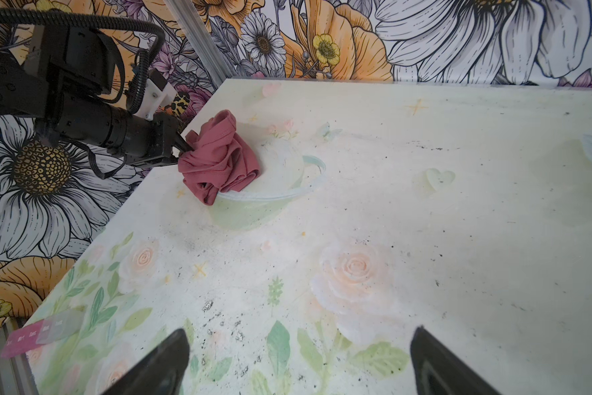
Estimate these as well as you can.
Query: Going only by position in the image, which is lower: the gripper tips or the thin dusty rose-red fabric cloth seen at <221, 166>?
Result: the gripper tips
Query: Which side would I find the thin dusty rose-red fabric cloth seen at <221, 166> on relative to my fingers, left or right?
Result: left
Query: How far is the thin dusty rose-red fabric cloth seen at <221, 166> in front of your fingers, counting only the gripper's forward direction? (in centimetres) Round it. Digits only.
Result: 32
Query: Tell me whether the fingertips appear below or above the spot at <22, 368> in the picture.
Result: above
